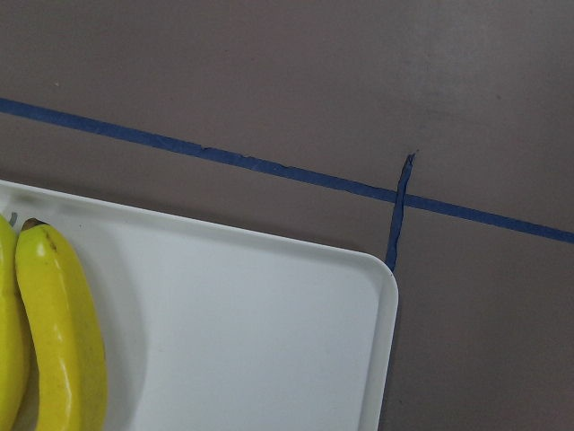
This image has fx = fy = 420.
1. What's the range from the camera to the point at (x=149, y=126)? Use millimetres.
308mm
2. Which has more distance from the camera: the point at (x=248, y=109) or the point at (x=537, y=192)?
the point at (x=537, y=192)
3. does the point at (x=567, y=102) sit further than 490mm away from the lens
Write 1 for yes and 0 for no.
0
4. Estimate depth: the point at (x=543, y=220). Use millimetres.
377mm
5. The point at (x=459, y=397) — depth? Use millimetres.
350mm
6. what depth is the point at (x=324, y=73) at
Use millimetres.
339mm
